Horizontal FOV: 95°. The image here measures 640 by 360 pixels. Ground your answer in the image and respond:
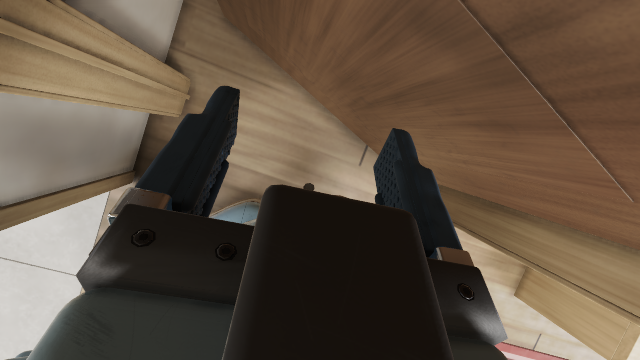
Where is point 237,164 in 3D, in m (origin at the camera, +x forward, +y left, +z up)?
(1.128, 0.315, 0.059)

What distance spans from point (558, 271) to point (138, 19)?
110.6 centimetres

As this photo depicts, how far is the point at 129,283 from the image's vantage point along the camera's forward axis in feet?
0.188

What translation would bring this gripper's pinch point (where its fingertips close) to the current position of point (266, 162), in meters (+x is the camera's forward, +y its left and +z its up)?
(0.987, 0.203, 0.042)

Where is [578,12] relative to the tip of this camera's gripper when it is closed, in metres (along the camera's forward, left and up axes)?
(0.042, -0.177, 0.087)

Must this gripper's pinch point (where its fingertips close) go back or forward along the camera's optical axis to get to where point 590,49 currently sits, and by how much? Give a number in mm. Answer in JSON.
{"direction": "forward", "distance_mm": 57}

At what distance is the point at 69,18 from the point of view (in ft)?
1.433

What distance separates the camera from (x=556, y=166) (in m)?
0.363

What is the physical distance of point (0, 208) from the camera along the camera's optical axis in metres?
0.550

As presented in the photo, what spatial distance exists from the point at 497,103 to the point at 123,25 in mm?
854

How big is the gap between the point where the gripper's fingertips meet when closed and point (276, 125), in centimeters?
100.0

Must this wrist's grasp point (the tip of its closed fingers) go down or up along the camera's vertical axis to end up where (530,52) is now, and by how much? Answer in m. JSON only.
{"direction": "up", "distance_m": 0.083}

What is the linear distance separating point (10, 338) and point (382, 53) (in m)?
1.622

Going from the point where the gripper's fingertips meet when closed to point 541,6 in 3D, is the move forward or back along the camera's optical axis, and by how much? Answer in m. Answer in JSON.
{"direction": "forward", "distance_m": 0.056}

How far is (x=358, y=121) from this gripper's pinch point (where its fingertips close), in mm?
790

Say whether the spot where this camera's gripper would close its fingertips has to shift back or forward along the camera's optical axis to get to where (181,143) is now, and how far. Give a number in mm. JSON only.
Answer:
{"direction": "back", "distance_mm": 53}

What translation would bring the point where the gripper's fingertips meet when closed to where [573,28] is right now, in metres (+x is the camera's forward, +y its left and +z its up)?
(0.053, -0.183, 0.082)

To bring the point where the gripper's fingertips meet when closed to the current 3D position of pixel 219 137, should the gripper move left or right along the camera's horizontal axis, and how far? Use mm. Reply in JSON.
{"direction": "left", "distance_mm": 34}

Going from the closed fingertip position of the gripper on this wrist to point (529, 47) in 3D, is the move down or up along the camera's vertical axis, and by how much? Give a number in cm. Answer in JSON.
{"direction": "up", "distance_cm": 8.6}

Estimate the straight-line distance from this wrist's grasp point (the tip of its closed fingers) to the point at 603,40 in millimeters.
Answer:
214
